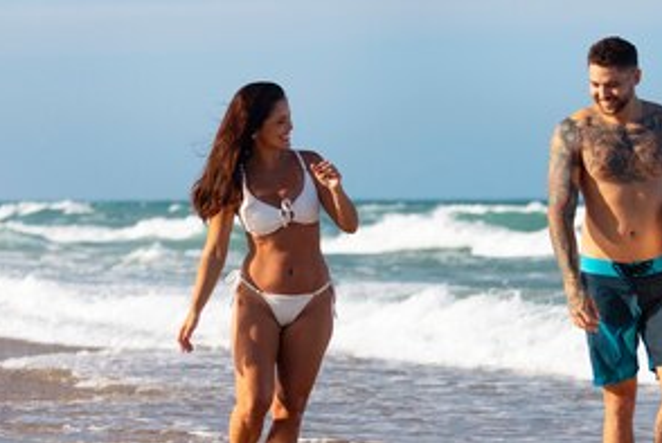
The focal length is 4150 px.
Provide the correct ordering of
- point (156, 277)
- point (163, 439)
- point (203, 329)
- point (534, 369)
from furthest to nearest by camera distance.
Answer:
1. point (156, 277)
2. point (203, 329)
3. point (534, 369)
4. point (163, 439)

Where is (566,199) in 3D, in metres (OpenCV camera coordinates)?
(0.80, -0.08, 14.19)

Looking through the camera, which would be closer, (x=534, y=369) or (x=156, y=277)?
(x=534, y=369)

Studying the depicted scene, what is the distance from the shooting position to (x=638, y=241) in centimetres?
1434

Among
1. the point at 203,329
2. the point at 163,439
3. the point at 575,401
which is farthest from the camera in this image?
the point at 203,329

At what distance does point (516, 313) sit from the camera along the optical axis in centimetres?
3811

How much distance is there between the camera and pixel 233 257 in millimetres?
62774

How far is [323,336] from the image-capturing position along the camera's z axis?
1484 centimetres

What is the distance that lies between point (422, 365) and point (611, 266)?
18748 millimetres

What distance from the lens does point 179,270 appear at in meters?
66.5

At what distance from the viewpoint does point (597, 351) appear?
14.5 metres

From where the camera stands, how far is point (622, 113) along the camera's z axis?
46.8ft

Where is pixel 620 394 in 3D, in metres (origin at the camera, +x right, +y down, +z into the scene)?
(1.01, 0.61, 14.51)

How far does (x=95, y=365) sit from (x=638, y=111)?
57.4 ft

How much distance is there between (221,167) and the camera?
14.6 m

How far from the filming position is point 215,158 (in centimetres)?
1468

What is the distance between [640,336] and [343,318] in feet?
85.4

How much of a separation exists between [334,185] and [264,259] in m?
0.46

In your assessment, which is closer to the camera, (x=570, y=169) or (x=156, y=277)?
(x=570, y=169)

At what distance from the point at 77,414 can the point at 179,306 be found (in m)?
19.7

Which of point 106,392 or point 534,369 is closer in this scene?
point 106,392

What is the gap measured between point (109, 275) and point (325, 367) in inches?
1156

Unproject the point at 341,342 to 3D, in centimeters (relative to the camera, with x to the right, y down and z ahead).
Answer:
(9, 111, 3795)
